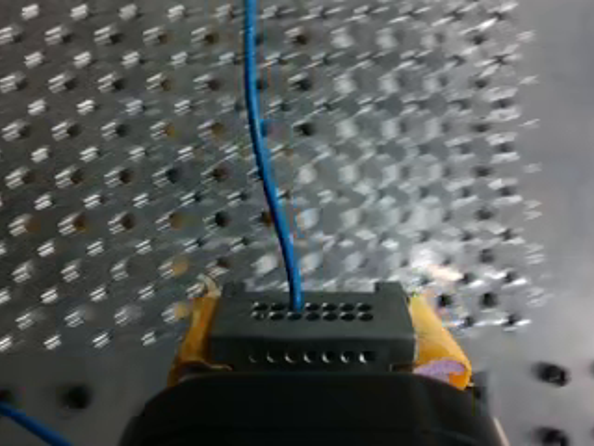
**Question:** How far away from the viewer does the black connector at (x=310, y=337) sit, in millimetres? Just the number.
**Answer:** 108

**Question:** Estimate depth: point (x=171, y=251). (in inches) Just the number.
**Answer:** 9.5

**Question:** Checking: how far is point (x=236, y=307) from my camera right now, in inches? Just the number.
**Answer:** 4.7

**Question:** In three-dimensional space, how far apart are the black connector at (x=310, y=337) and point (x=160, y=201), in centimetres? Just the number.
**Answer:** 14.9

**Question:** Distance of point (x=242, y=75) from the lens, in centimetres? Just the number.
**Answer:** 24.5

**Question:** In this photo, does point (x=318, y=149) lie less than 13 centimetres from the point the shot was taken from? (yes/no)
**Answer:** No

